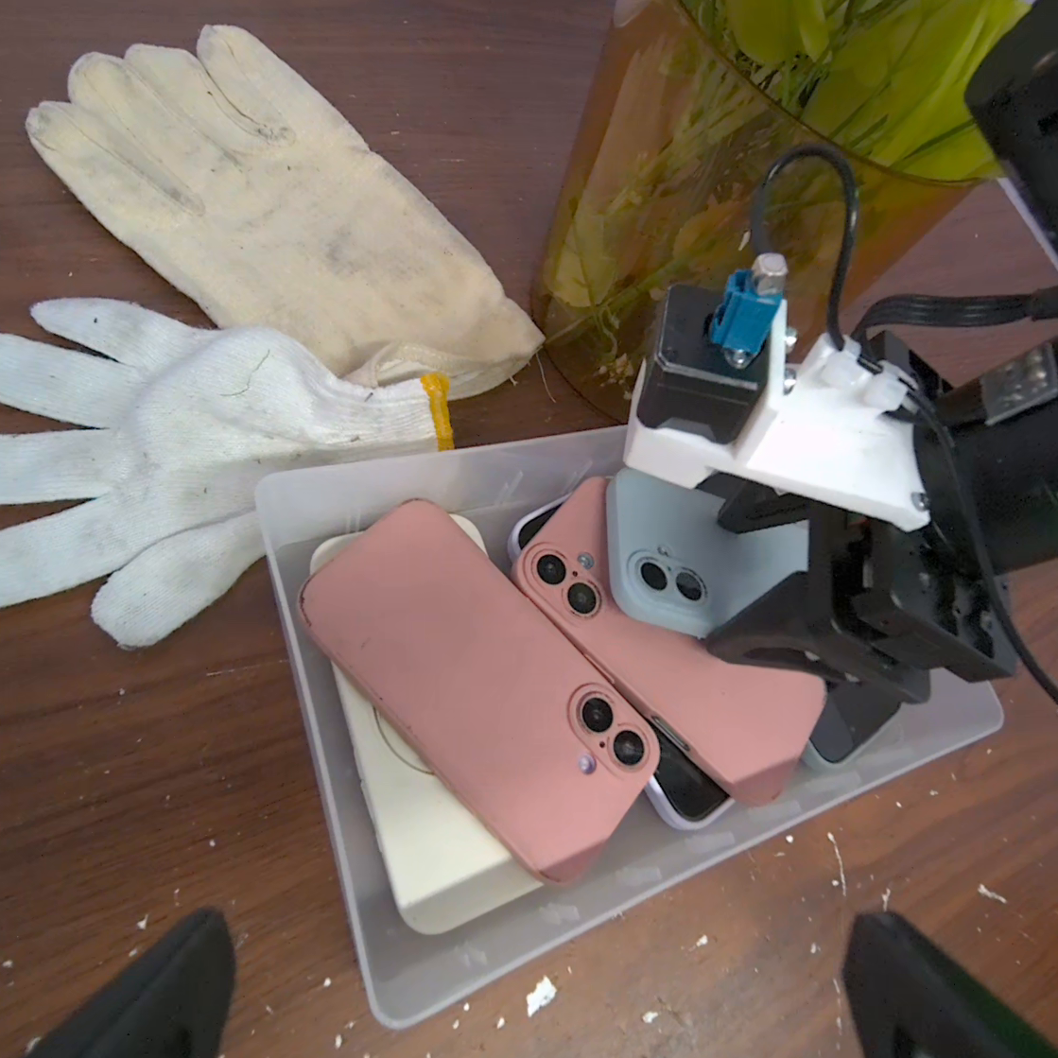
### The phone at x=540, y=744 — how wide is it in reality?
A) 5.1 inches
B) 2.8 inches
B)

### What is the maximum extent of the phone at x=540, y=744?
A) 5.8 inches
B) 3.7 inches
A)

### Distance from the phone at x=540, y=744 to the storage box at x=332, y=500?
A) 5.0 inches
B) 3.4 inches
A)

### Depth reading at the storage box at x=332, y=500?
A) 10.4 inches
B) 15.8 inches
A)

